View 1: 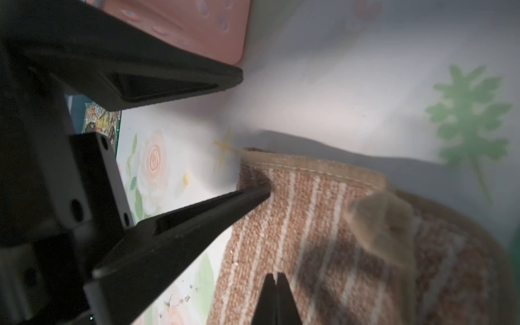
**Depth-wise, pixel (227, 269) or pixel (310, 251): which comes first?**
Pixel (310, 251)

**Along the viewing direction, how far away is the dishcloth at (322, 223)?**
9.8 centimetres

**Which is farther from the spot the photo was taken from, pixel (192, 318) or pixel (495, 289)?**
Pixel (192, 318)

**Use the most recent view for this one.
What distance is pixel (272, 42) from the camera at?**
13.5 centimetres

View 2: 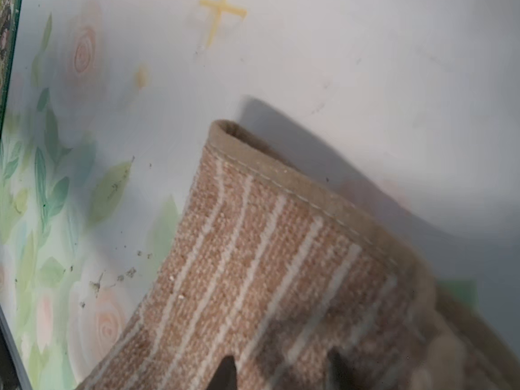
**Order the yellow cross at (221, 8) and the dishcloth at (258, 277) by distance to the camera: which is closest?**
The dishcloth

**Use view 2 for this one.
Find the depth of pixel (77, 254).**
21.1 centimetres

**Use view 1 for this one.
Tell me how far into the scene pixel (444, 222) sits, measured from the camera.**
7.1 centimetres

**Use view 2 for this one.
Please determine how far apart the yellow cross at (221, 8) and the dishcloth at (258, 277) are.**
10.9 centimetres

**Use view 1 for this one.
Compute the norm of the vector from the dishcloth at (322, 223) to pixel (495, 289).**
6.0 centimetres

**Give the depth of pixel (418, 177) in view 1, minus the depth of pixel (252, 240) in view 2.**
-2.8 centimetres

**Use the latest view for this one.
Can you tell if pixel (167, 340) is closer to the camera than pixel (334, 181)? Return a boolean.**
False

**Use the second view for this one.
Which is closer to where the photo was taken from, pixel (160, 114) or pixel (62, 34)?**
Pixel (160, 114)

